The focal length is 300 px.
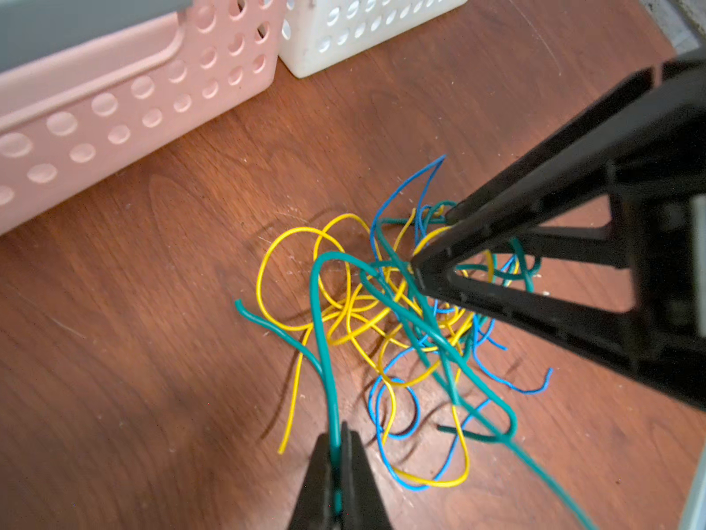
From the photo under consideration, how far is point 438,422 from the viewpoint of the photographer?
15.7 centimetres

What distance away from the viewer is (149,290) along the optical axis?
4.98 inches

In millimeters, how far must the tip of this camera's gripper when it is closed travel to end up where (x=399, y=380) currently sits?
67

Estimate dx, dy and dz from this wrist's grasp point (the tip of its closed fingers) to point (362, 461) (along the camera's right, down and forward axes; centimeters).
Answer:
(0.7, -0.4, -1.7)

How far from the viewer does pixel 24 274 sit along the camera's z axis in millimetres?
113

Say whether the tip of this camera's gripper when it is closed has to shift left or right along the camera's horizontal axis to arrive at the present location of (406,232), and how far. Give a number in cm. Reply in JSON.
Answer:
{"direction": "right", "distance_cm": 3.6}

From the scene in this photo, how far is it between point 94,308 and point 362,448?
120 mm

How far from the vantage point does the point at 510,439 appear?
0.523ft

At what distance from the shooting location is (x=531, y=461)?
16.8 cm

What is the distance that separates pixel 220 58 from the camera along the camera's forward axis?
124 millimetres

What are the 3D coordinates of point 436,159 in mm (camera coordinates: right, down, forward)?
(56, -66, 206)

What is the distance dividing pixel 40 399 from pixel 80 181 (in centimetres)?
8.0

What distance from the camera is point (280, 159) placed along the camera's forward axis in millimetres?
165

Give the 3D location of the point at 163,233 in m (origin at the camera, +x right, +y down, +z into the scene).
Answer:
(-0.088, -0.013, 0.134)

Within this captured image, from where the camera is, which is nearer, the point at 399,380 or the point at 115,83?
the point at 115,83

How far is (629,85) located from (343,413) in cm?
15.0

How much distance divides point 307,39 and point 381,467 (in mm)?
206

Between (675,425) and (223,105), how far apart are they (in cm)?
35.4

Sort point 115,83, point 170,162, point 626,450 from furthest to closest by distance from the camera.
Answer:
point 626,450 > point 170,162 > point 115,83

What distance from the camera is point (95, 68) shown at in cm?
8.8

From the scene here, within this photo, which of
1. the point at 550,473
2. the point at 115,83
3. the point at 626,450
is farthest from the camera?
the point at 626,450

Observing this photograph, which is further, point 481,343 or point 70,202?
point 481,343

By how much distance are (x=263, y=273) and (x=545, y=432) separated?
18.5 centimetres

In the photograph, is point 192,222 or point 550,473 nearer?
point 192,222

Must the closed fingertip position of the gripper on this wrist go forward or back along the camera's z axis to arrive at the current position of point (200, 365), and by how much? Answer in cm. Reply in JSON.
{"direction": "forward", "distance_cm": 3.2}

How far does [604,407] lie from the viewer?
201 millimetres

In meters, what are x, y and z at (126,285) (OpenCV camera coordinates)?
(-0.098, 0.009, 0.124)
